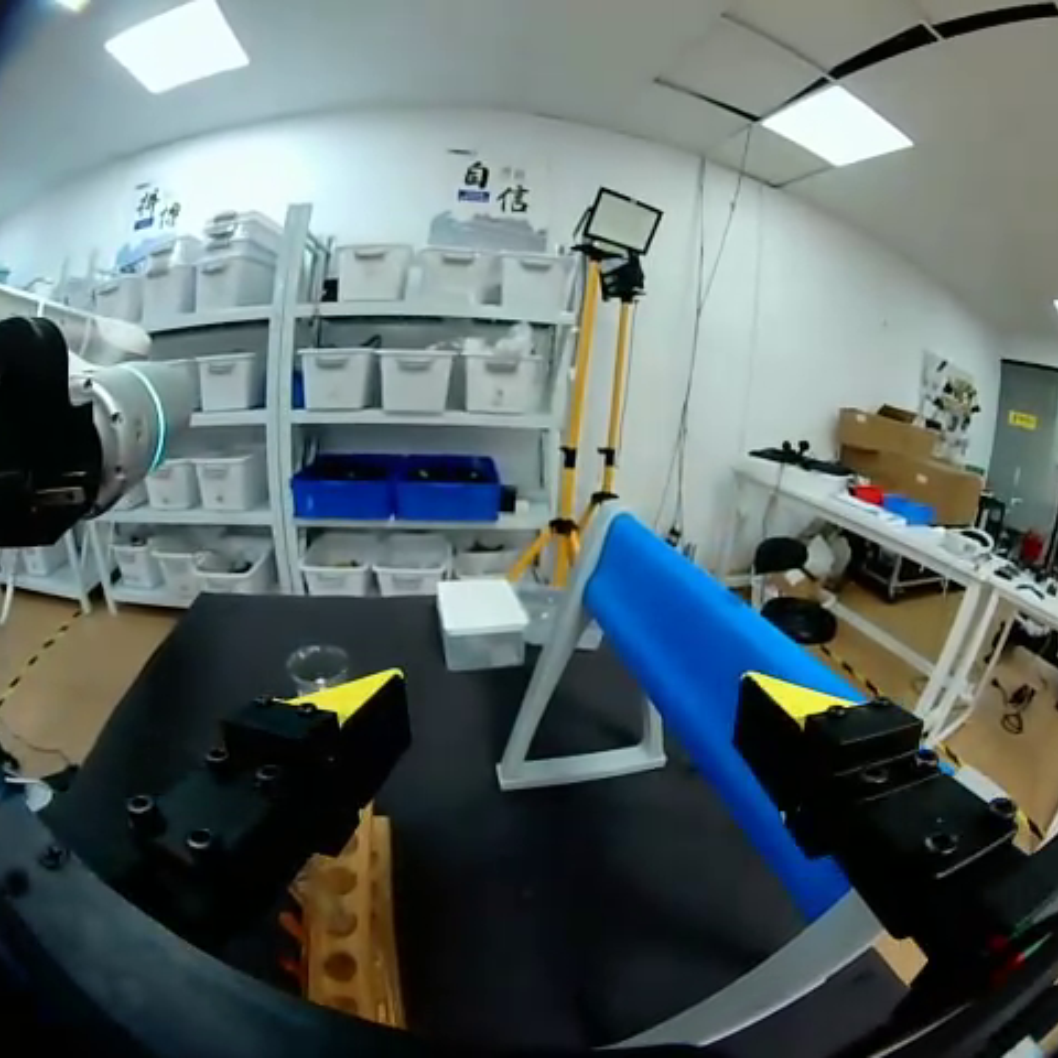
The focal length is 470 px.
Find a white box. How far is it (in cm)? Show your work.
Position in the image: (483, 624)
Edges: (441, 627), (531, 619)
Apparent size = √((531 − 441)² + (627 − 619)²) = 90 px
Real size ≈ 11.1 cm
Depth = focal length × real size / apparent size = 470 × 11.1 / 90 = 58.0 cm
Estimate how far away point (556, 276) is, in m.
1.65
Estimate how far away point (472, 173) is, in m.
1.86
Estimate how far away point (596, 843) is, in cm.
32.1
